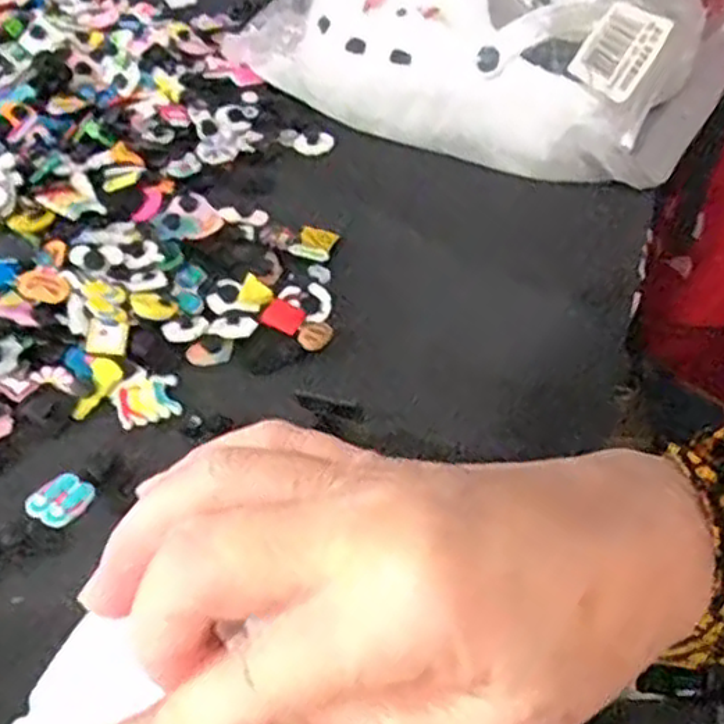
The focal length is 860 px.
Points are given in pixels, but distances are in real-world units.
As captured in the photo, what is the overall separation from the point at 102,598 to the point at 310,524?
5.9 centimetres

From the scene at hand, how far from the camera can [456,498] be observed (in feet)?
0.618

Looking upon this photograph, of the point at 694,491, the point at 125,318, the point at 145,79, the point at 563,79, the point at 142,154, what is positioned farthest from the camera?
the point at 145,79

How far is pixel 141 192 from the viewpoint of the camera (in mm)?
577

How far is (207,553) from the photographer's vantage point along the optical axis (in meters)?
0.185

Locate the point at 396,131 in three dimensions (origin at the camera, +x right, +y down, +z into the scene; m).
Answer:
(0.025, -0.158, 0.606)

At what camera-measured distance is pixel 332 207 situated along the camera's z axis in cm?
56.9

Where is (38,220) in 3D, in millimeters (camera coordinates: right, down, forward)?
(-193, -84, 534)

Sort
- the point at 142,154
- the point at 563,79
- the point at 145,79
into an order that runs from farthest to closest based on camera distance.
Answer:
the point at 145,79
the point at 142,154
the point at 563,79

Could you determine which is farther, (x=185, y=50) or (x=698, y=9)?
(x=185, y=50)

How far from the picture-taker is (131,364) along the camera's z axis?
0.455 m

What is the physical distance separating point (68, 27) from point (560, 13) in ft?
1.315

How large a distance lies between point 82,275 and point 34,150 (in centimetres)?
15.0

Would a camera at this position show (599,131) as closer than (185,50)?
Yes

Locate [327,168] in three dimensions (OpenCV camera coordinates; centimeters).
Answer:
(-2.3, -13.0, 59.9)

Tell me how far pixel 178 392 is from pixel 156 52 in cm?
36.3

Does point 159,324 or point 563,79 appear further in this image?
point 563,79

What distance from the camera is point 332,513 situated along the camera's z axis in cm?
18.2

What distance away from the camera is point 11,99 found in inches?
25.92

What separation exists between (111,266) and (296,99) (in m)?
0.210

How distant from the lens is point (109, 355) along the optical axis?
0.457 metres

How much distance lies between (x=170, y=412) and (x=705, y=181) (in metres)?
0.676

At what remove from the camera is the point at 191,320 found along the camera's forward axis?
0.479 m
